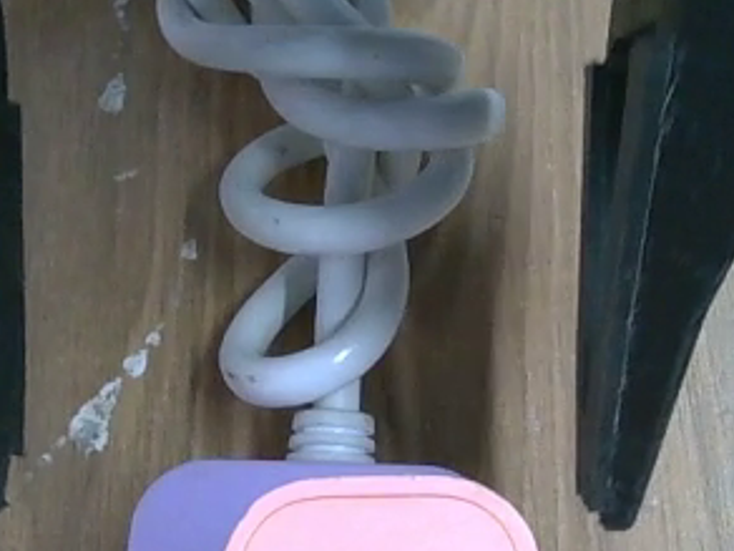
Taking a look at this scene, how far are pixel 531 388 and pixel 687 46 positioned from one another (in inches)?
3.44

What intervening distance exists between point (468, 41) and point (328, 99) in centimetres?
5.8

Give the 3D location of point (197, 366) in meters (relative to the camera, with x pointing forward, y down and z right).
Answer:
(0.172, 0.016, -0.030)

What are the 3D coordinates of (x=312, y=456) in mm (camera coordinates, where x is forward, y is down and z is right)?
(138, 26, -8)

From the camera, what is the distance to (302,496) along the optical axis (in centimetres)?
8.3

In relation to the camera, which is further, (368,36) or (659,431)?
(368,36)

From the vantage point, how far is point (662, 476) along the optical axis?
158 millimetres

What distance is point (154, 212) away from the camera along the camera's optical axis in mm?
186

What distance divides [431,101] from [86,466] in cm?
8.3

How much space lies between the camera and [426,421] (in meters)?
0.165

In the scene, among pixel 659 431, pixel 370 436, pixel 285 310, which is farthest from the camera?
pixel 285 310

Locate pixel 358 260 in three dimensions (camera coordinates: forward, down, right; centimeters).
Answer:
(15.4, -0.2, -0.1)

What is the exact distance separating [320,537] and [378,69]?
0.284 ft

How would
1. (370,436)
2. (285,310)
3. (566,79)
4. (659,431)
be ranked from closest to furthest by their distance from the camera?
(659,431) < (370,436) < (285,310) < (566,79)

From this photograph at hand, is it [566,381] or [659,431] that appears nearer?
[659,431]

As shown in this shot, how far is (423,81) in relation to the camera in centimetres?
15.4

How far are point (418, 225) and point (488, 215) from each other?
3.3 cm

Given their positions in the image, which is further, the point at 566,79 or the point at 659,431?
the point at 566,79

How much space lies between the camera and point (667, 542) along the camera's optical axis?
0.153m

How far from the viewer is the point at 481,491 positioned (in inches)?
3.26

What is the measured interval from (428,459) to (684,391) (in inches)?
1.76

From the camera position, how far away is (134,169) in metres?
0.191

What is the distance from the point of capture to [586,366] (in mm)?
123
